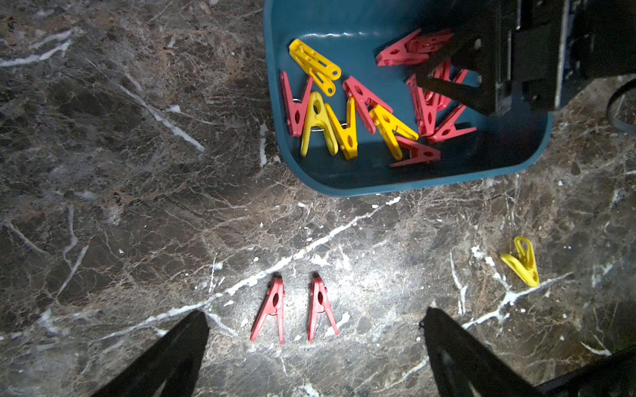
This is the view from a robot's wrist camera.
Operator: Where does the red clothespin at (x=272, y=306) sit, left or right, with respect to the gripper?
Robot: left
Operator: is the yellow plastic clothespin at (x=524, y=265) left of the jaws
Answer yes or no.
Robot: no
Operator: Distance the end effector must still advance to draw level with the yellow plastic clothespin at (x=524, y=265)?
Robot: 136 millimeters
